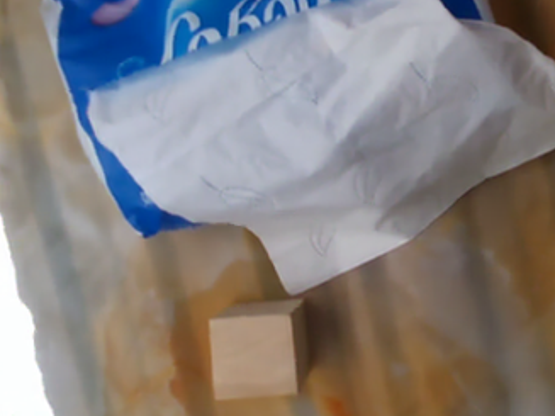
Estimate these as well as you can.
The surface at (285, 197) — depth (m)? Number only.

0.263

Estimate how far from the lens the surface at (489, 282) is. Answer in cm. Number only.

29.2

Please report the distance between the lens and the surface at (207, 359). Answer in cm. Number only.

31.4

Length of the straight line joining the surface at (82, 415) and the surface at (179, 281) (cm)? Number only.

6.8

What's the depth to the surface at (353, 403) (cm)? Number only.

30.4

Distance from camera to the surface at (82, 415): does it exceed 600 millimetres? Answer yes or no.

No.

